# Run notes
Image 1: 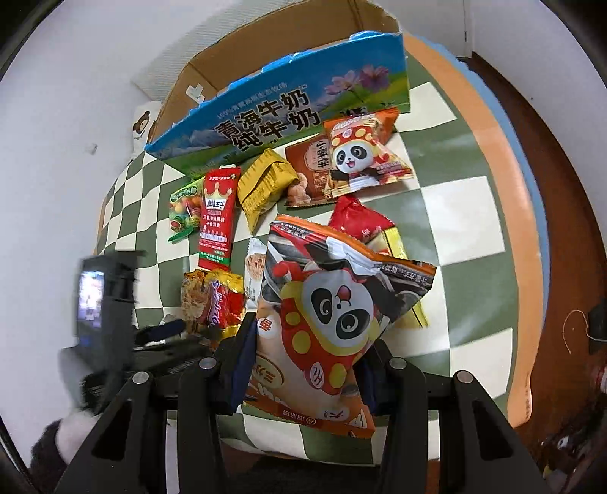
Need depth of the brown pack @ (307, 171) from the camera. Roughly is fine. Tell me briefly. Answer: Maybe 10 inches.
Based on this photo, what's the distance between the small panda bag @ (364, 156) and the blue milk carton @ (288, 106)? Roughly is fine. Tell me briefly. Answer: Just about 4 inches.
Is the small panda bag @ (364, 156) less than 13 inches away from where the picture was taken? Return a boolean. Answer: True
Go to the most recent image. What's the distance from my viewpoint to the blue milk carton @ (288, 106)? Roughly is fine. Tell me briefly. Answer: About 9 inches from the camera.
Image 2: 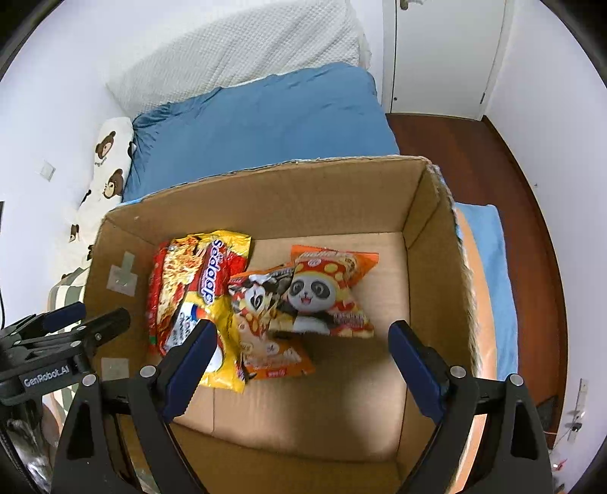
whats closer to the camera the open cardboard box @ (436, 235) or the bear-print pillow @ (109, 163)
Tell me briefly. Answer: the open cardboard box
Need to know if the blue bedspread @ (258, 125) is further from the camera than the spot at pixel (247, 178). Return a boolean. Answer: True
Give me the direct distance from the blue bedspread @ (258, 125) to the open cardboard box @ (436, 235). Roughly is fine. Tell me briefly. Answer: Somewhere around 35 inches.
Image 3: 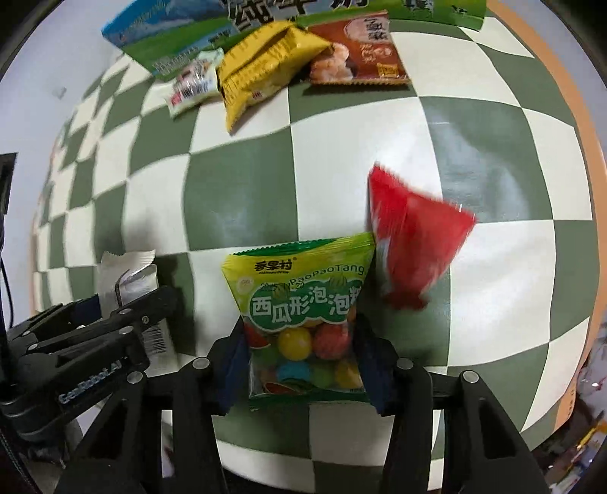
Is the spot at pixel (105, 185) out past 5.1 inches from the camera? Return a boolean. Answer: True
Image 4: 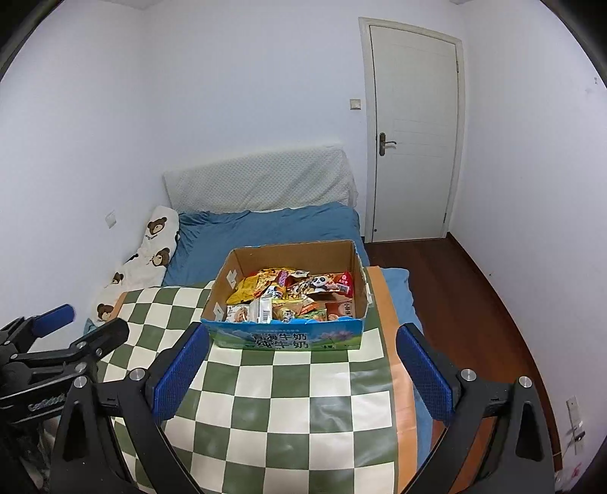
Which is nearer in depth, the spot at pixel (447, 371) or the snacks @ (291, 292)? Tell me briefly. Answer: Going with the spot at pixel (447, 371).
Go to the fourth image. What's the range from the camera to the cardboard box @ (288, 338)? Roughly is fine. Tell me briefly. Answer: 17 inches.
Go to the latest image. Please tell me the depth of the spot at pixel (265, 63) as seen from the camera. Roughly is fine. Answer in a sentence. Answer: The depth is 47 inches.
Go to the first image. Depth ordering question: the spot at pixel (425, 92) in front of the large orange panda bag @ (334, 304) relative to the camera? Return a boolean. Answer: False
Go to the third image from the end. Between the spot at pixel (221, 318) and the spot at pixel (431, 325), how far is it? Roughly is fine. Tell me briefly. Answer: Just about 7 inches.
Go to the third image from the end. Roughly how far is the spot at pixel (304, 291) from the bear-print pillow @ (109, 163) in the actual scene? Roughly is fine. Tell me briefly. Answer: Somewhere around 49 inches.
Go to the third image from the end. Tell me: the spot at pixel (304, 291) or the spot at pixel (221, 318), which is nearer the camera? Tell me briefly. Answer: Looks like the spot at pixel (304, 291).
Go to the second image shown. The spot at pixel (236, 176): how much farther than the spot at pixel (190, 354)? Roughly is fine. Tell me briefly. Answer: Just about 3 inches.
